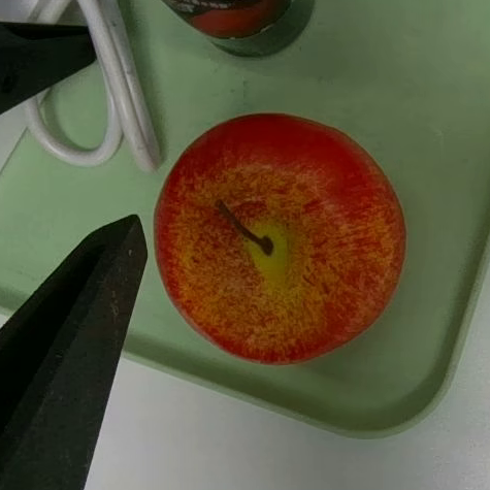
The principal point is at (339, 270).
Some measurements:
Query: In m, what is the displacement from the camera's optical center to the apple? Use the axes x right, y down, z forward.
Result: (-0.017, -0.011, 0.196)
